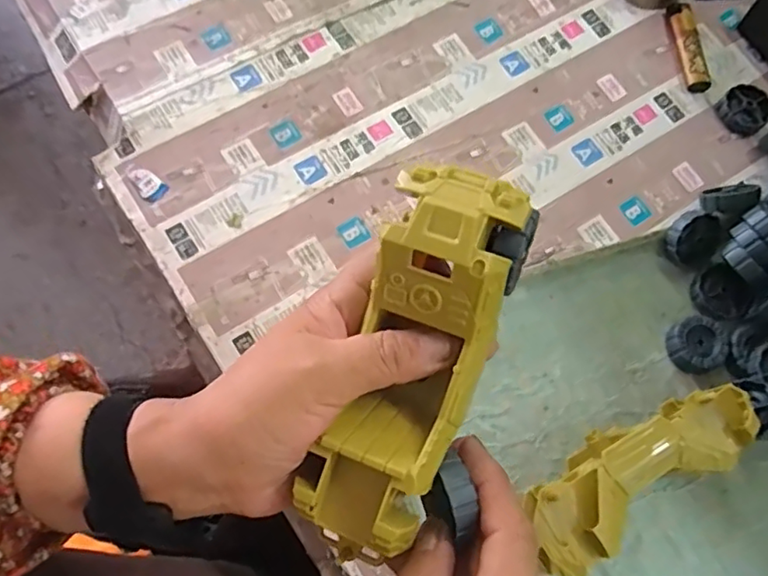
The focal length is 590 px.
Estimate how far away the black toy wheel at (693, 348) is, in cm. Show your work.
Endpoints: (665, 345), (729, 345)
Actual size ≈ 4.4 cm
Apparent size = 729 - 665 = 64 px
Distance from the camera = focal length * actual size / apparent size = 590 * 4.4 / 64 = 40.6 cm
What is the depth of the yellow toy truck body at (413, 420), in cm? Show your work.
Endpoints: (476, 172), (345, 559)
Actual size ≈ 17.2 cm
Apparent size = sqrt((476 - 345)^2 + (559 - 172)^2) = 409 px
Distance from the camera = focal length * actual size / apparent size = 590 * 17.2 / 409 = 24.8 cm
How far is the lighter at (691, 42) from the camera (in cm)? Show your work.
Endpoints: (676, 3), (702, 93)
Actual size ≈ 7.6 cm
Apparent size = sqrt((702 - 676)^2 + (93 - 3)^2) = 94 px
Distance from the camera = focal length * actual size / apparent size = 590 * 7.6 / 94 = 47.7 cm
